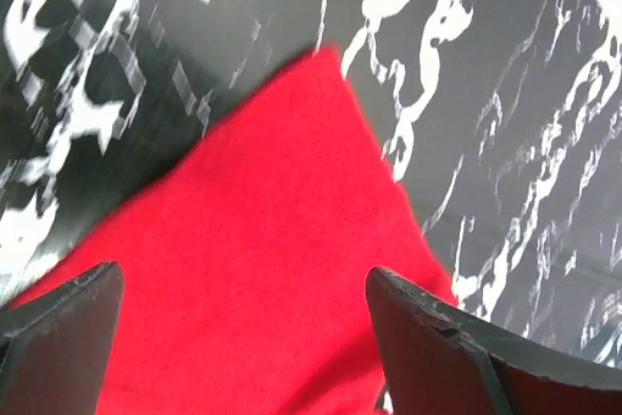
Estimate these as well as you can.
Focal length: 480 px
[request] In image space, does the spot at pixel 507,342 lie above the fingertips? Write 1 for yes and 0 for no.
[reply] 0
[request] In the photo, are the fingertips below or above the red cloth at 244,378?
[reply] above
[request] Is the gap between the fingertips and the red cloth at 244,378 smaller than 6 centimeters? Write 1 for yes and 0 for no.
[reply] 0
